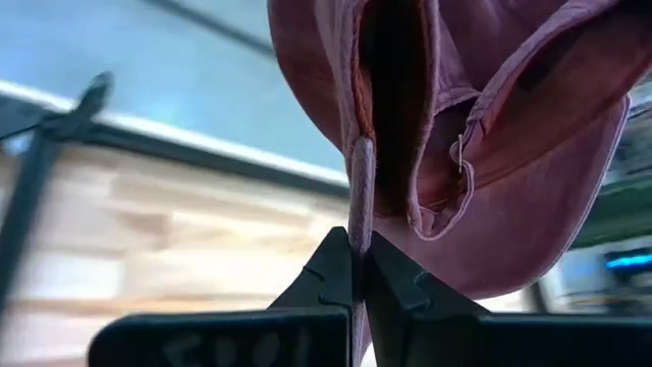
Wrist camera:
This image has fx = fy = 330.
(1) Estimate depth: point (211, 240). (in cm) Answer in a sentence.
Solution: The estimated depth of point (211, 240) from the camera is 38.7 centimeters.
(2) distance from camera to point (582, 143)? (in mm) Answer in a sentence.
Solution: Measured from the camera, point (582, 143) is 155 millimeters away.
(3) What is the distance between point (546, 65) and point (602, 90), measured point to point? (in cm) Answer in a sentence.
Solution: The 3D distance between point (546, 65) and point (602, 90) comes to 2.6 centimeters.
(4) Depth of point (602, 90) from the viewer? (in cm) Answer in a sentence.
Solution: In this image, the depth of point (602, 90) is roughly 15.0 centimeters.
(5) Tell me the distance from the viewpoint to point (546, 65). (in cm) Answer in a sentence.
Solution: The distance from the camera to point (546, 65) is 15.7 centimeters.
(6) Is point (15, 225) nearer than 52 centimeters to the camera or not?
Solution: yes
